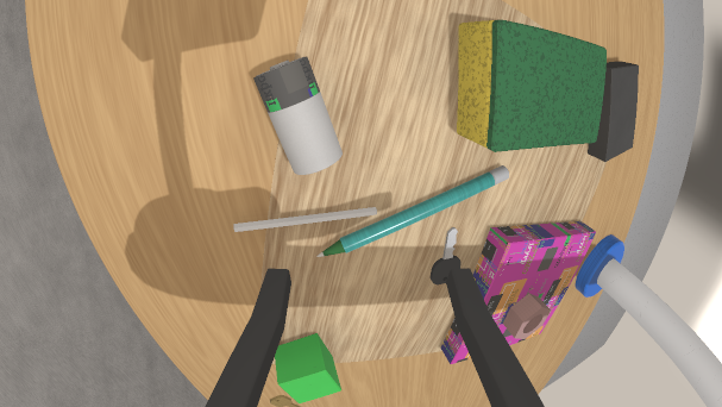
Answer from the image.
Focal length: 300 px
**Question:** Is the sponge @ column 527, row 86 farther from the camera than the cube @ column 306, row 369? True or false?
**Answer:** false

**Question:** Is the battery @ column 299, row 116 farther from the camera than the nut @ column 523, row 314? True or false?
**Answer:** false

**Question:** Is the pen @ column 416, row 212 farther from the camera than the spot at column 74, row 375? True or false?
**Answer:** false

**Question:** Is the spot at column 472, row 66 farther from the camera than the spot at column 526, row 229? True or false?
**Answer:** false

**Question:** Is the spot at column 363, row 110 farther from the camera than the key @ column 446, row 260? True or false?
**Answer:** false

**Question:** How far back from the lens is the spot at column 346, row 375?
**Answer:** 26.1 cm

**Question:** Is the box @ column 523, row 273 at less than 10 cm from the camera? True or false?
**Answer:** false

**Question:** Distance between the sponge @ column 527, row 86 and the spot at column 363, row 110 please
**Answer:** 8.9 cm

